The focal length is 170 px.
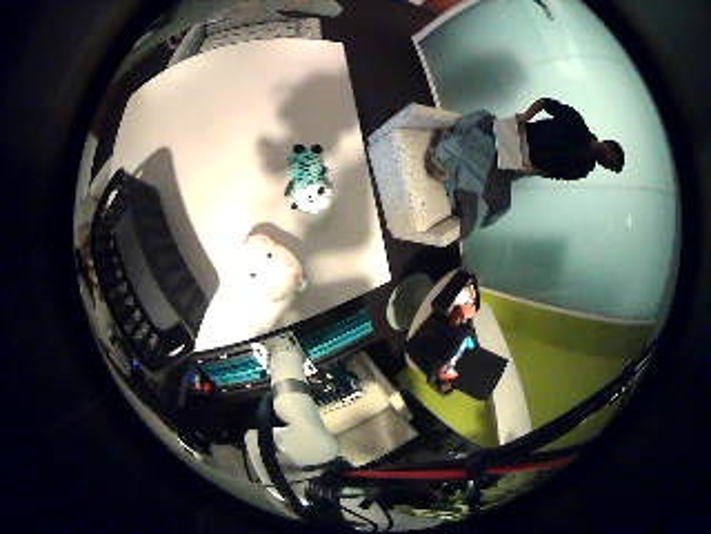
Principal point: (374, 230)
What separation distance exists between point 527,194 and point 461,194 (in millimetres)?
832

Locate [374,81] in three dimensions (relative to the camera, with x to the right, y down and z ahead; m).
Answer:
(-0.031, -1.385, 1.281)

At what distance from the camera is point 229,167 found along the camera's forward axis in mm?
268

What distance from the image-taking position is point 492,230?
160.5 centimetres

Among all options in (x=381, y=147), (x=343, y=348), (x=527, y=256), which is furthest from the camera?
(x=527, y=256)

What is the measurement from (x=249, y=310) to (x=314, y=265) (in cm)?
19.2

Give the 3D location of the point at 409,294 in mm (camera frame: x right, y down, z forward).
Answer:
(317, 679, 1544)

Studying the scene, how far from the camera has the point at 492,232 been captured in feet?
5.285

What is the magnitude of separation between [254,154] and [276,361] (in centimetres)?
50.8

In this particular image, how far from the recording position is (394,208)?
1.144 meters

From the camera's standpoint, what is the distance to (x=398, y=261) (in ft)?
4.882

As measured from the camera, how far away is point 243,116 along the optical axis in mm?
268

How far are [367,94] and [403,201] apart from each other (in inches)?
42.32

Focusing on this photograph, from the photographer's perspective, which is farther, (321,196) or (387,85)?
(387,85)

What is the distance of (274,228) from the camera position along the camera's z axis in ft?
1.075

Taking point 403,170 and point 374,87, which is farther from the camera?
point 374,87

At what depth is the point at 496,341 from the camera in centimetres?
114.7

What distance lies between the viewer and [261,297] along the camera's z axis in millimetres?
243

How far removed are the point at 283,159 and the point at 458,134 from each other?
115.3 cm

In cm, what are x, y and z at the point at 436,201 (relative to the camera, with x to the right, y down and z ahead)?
(38.7, -15.8, 105.1)

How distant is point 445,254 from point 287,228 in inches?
71.85

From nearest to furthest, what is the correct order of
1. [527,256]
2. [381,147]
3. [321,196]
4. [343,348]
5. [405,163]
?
[321,196] < [343,348] < [405,163] < [381,147] < [527,256]

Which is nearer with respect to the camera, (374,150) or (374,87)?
(374,150)
